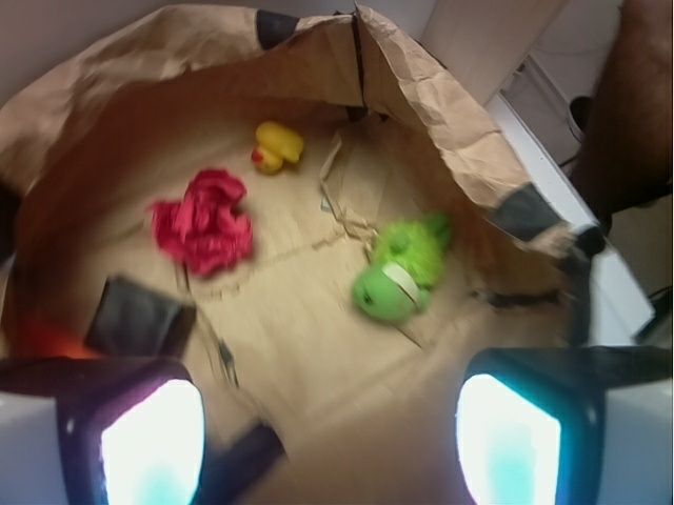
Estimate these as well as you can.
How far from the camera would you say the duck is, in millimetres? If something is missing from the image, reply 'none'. 215
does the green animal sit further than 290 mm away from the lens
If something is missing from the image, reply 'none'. No
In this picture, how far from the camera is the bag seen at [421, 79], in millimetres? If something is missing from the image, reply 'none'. 139
